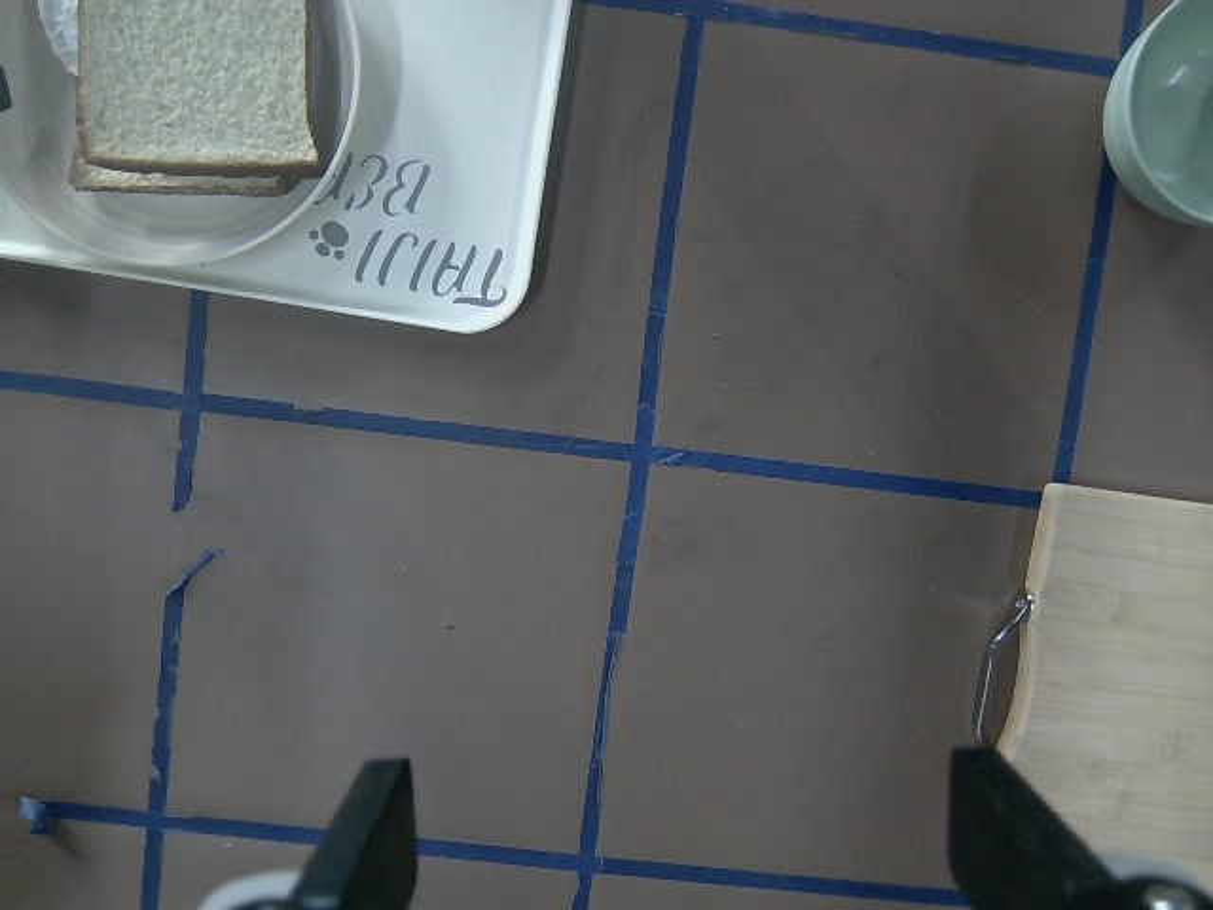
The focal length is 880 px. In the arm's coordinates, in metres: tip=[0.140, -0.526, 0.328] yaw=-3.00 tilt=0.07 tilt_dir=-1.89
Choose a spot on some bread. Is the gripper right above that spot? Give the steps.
Bread: pixel (192, 84)
Where the gripper would land: (617, 541)
Gap right in the picture ≈ -0.201 m
Gap up in the picture ≈ 0.231 m
Picture right, in the arm's axes = (cos(yaw), sin(yaw)) = (cos(-3.00), sin(-3.00)) = (-0.990, -0.141)
Picture up, in the arm's axes = (-sin(yaw), cos(yaw)) = (0.141, -0.990)
Move = gap right · picture right + gap up · picture up = -0.201 · (-0.990, -0.141) + 0.231 · (0.141, -0.990) = (0.232, -0.200) m
Goal = tip + move = (0.140, -0.526) + (0.232, -0.200) = (0.372, -0.726) m
Length of the move = √(0.232² + (-0.200)²) = 0.306 m
Lined up (within 0.02 m)? 0.306 ≥ 0.02, so no
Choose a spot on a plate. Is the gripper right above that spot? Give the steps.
Plate: pixel (137, 228)
Where the gripper would land: (617, 541)
Gap right in the picture ≈ -0.252 m
Gap up in the picture ≈ 0.173 m
Picture right, in the arm's axes = (cos(yaw), sin(yaw)) = (cos(-3.00), sin(-3.00)) = (-0.990, -0.141)
Picture up, in the arm's axes = (-sin(yaw), cos(yaw)) = (0.141, -0.990)
Move = gap right · picture right + gap up · picture up = -0.252 · (-0.990, -0.141) + 0.173 · (0.141, -0.990) = (0.274, -0.136) m
Goal = tip + move = (0.140, -0.526) + (0.274, -0.136) = (0.414, -0.662) m
Length of the move = √(0.274² + (-0.136)²) = 0.306 m
Lined up (within 0.02 m)? 0.306 ≥ 0.02, so no
